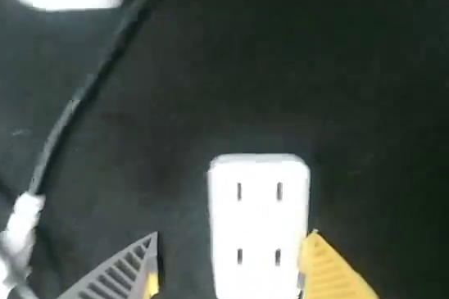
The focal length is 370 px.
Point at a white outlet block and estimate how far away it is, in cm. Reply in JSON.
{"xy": [258, 229], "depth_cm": 11.8}
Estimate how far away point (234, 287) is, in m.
0.124
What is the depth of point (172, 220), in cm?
14.1
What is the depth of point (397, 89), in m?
0.118
